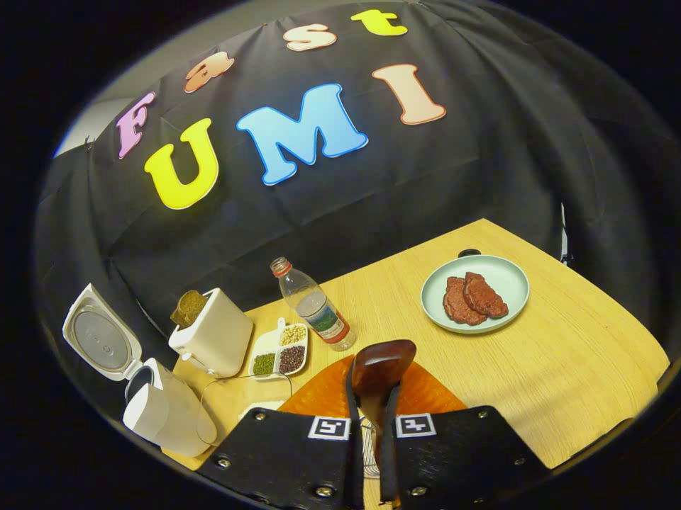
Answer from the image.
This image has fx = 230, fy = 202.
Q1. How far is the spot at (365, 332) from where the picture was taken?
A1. 0.418 m.

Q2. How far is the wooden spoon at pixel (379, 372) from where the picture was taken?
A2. 0.093 m.

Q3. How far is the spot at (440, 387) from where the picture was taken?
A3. 0.089 m.

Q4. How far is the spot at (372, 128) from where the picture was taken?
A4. 0.571 m.

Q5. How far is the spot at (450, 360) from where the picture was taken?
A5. 0.278 m.

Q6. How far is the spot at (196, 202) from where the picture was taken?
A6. 0.639 m.

